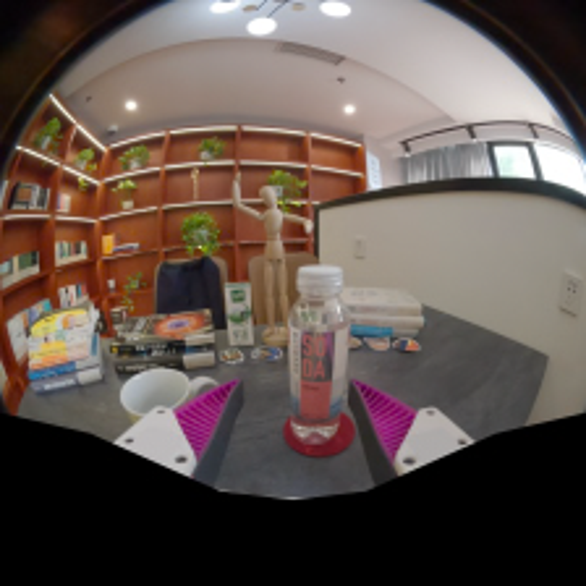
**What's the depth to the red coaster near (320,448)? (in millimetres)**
203 mm.

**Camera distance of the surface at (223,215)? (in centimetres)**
224 cm.

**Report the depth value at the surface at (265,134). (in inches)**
84 in.

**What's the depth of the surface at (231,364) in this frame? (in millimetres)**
386 mm.

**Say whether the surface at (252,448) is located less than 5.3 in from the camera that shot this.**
Nope.

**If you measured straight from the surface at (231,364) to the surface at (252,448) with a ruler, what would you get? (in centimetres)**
20 cm.

